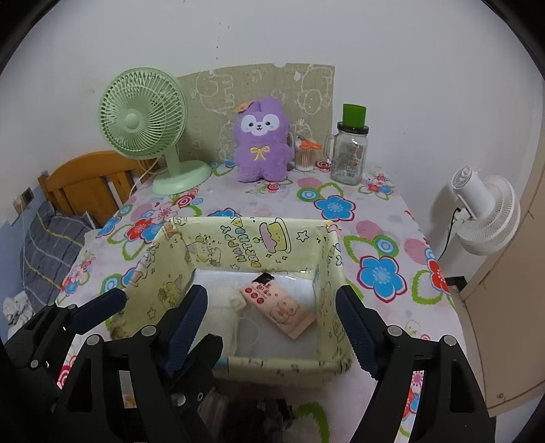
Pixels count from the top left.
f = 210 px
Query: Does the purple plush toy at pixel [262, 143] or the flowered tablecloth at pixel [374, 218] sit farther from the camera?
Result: purple plush toy
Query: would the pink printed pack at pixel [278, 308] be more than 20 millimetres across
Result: yes
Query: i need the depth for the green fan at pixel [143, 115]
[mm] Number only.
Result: 302
